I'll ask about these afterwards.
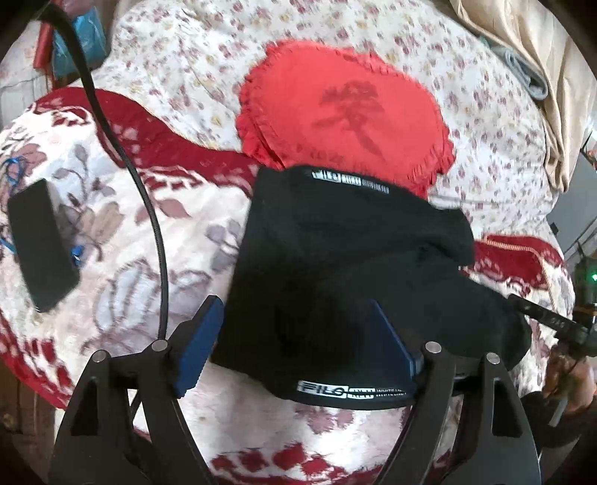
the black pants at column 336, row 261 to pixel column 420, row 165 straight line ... 0.270 meters
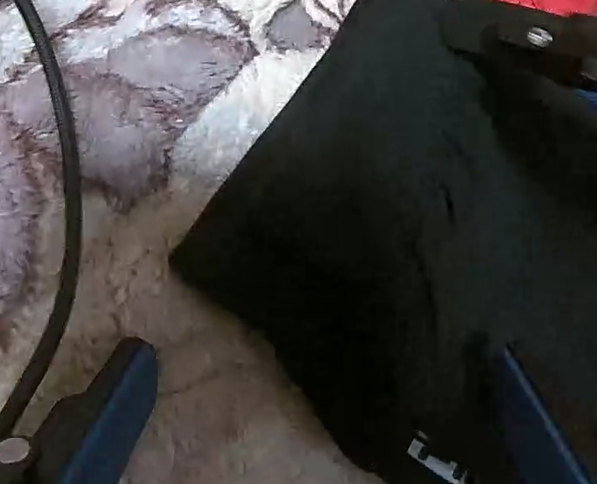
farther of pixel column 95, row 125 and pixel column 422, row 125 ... Pixel column 422, row 125
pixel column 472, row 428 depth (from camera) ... 0.126 meters
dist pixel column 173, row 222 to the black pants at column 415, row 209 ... 0.065 meters
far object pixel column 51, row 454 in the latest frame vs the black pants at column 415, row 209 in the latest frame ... The black pants at column 415, row 209 in the latest frame
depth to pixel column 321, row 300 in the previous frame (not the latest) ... 0.212 meters
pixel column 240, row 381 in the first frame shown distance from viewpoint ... 0.168 meters
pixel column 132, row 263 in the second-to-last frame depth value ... 0.199 meters
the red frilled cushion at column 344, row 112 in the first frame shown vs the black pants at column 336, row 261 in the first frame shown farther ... The red frilled cushion
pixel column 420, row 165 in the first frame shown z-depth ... 0.360 meters
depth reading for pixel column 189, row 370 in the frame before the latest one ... 0.068 meters
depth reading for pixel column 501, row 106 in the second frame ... 0.160 meters
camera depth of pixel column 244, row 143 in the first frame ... 0.373 meters
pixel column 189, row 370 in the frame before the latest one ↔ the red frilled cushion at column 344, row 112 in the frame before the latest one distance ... 0.373 meters
